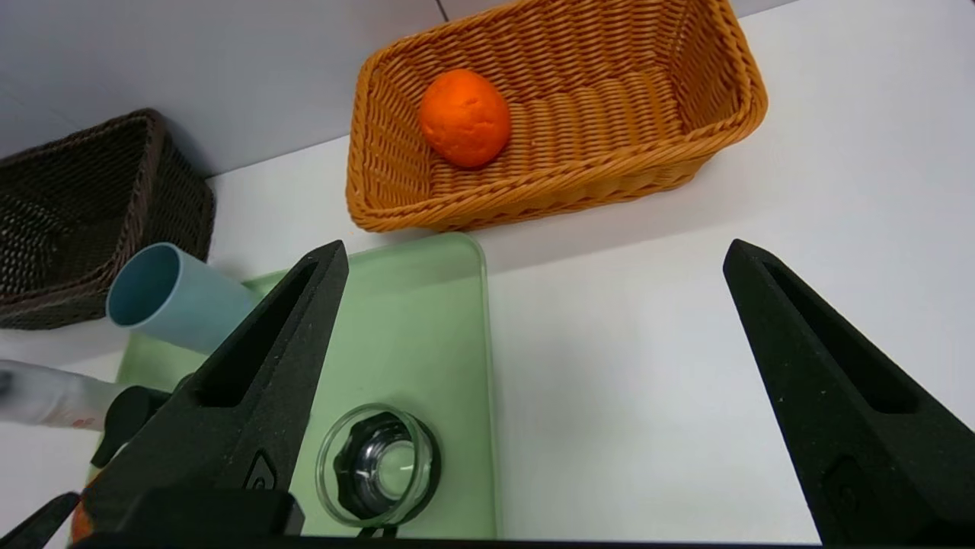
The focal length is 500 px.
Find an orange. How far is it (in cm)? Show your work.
Position in the image: (465, 115)
Edge pixels: (431, 84), (498, 152)
Span in pixels = sqrt((498 - 431)**2 + (152 - 84)**2) = 95 px
Physical span ~ 7.5 cm
Distance = focal length * physical span / span in pixels = 500 * 7.5 / 95 = 39.5 cm
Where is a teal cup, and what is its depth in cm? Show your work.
Position in the image: (174, 302)
Edge pixels: (158, 338), (202, 262)
Span in pixels = sqrt((202 - 158)**2 + (338 - 262)**2) = 88 px
Physical span ~ 6.5 cm
Distance = focal length * physical span / span in pixels = 500 * 6.5 / 88 = 36.9 cm
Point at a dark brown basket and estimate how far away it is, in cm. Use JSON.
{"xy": [107, 193], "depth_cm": 57.1}
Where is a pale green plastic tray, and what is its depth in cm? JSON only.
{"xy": [407, 361], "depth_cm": 40.1}
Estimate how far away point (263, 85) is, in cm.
47.6
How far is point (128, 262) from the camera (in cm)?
39.2
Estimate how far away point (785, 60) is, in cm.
42.8
